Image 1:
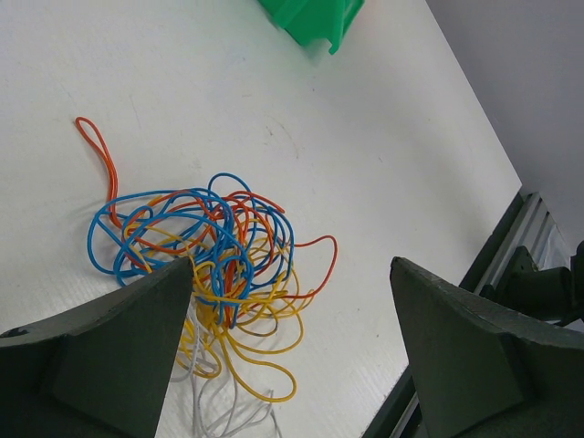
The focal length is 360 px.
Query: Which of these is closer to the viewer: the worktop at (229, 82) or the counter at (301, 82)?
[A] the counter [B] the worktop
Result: [B]
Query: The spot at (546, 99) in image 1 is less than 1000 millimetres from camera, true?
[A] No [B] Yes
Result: [B]
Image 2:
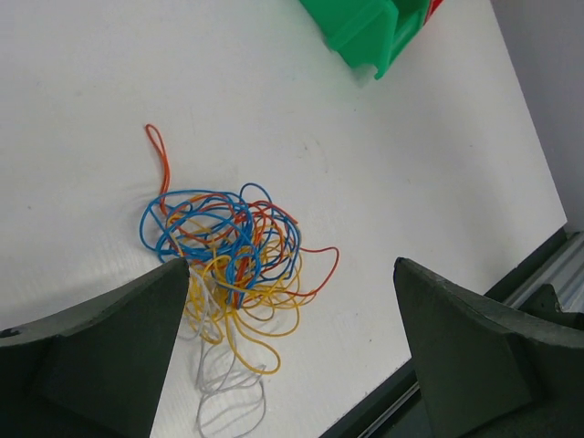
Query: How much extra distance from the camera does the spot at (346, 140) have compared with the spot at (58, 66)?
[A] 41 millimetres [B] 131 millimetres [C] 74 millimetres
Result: [B]
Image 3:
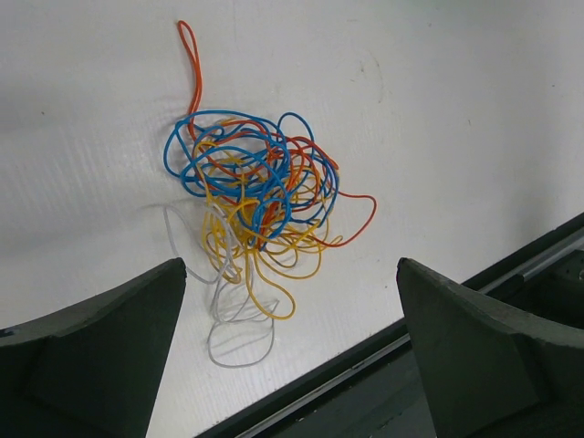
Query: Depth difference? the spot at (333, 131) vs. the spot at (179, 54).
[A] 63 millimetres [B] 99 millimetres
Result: [A]
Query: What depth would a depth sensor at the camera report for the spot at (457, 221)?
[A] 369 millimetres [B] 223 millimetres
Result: [A]
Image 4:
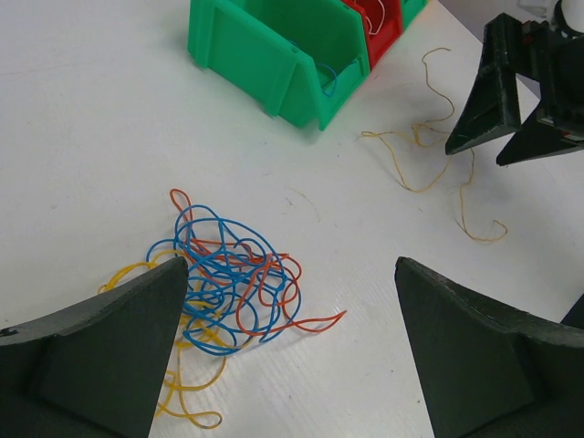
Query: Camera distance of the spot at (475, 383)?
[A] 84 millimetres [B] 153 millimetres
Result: [A]
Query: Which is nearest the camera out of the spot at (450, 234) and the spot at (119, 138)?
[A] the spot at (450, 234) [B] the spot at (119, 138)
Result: [B]
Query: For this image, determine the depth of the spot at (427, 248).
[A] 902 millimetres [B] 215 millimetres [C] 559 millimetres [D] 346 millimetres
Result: [D]
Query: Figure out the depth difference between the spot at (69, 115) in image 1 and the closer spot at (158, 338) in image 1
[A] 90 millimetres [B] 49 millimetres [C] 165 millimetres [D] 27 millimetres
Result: [A]
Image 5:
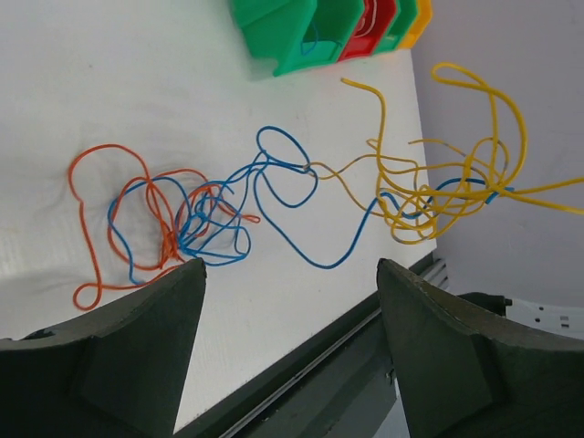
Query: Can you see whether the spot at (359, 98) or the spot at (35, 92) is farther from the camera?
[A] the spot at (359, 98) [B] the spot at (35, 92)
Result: [A]
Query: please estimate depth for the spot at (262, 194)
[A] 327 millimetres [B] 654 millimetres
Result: [A]
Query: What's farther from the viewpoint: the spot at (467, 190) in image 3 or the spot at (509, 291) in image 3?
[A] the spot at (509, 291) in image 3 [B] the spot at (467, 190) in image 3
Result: [A]
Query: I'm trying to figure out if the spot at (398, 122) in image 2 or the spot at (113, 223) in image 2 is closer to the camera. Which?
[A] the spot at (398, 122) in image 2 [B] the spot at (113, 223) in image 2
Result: [B]
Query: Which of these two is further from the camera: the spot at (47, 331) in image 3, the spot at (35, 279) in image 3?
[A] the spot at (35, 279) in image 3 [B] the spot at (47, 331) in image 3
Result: [A]
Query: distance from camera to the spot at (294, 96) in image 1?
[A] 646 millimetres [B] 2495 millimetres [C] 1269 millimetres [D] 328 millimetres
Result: [D]
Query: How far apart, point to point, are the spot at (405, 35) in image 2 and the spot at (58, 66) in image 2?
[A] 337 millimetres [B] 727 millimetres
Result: [A]
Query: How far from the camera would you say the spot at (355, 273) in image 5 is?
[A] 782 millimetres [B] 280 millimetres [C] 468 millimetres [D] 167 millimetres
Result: [C]
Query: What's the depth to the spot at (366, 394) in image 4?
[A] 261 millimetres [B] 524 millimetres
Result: [A]
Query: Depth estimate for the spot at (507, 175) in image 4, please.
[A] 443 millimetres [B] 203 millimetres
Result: [A]
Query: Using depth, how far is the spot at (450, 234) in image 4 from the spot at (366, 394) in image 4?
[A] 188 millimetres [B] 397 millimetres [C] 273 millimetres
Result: [A]
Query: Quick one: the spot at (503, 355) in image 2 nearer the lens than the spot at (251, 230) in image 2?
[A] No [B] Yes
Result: [B]
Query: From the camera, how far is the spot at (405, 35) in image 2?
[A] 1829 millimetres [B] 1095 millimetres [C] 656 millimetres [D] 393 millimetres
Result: [D]
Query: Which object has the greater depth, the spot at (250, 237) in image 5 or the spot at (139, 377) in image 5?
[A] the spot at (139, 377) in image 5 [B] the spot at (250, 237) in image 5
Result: [B]
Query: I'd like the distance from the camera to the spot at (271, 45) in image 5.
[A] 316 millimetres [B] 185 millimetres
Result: [A]
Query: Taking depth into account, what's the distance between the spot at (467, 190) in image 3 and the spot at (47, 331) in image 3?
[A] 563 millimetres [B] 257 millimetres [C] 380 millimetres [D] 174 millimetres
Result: [C]
